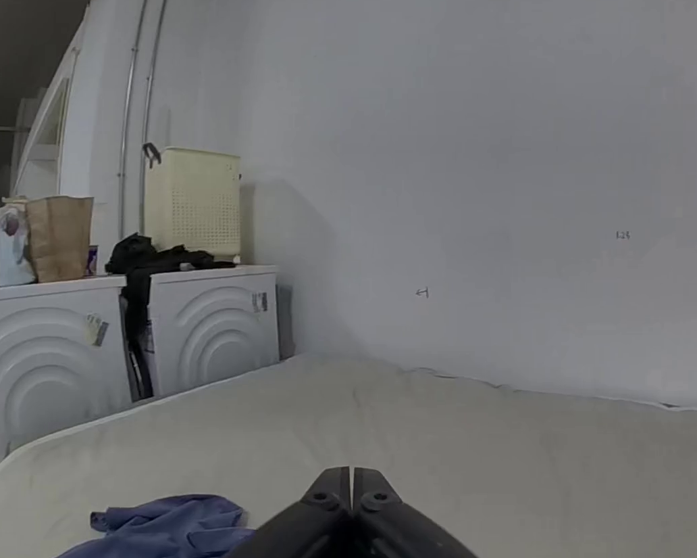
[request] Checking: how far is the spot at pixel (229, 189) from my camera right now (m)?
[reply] 1.610 m
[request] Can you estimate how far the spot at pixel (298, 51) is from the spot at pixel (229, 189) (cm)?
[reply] 71.9 cm
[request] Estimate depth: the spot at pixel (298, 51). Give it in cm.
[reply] 158.5 cm
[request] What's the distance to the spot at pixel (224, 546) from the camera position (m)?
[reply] 0.373 m
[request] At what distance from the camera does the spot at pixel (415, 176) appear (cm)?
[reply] 128.1 cm
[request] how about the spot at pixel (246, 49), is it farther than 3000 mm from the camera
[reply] no
